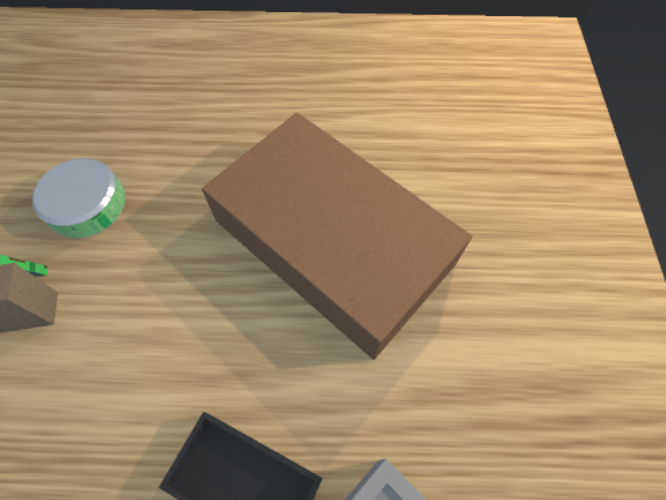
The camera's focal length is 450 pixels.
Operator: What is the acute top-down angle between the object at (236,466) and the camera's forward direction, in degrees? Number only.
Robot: 64
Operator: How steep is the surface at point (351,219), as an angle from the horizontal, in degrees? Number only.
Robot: 0
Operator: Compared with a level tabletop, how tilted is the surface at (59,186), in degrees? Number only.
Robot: 0
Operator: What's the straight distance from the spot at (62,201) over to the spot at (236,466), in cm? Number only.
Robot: 31.5
